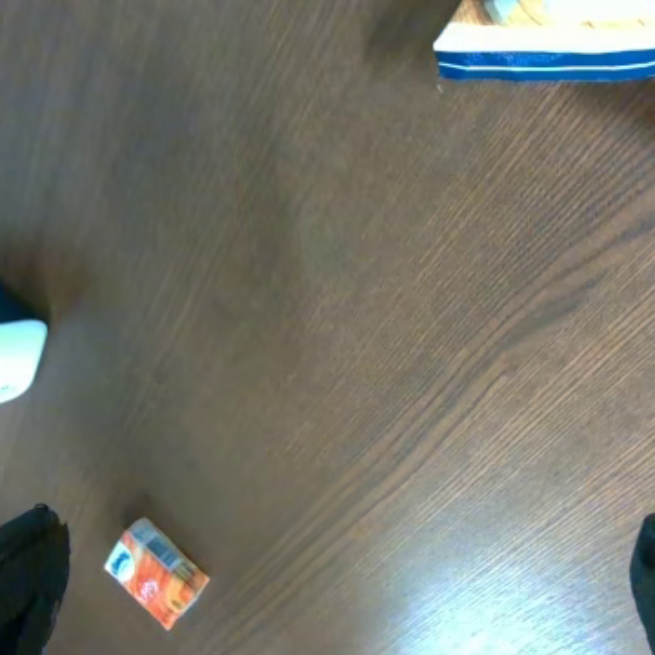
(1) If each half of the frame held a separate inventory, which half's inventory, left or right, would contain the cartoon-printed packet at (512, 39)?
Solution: right
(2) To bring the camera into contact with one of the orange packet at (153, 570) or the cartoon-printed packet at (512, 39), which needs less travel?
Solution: the cartoon-printed packet
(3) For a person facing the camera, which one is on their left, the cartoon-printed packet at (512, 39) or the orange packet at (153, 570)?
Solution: the cartoon-printed packet
